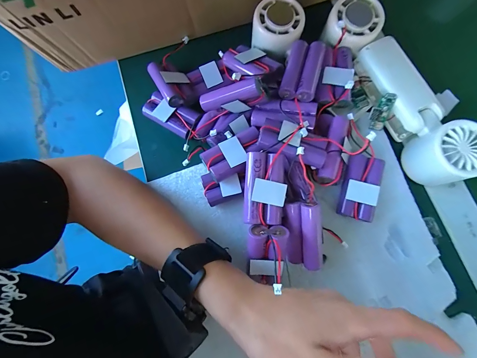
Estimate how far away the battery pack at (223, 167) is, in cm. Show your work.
Edges: (202, 161), (258, 131)
Actual size ≈ 6.6 cm
Size in pixels = sqrt((258 - 202)^2 + (161 - 131)^2) = 64 px
Focal length ≈ 250 px
Depth = focal length * actual size / size in pixels = 250 * 6.6 / 64 = 25.8 cm
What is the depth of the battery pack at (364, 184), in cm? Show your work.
Edges: (366, 156), (351, 217)
Actual size ≈ 6.6 cm
Size in pixels = sqrt((366 - 351)^2 + (217 - 156)^2) = 63 px
Depth = focal length * actual size / size in pixels = 250 * 6.6 / 63 = 26.2 cm
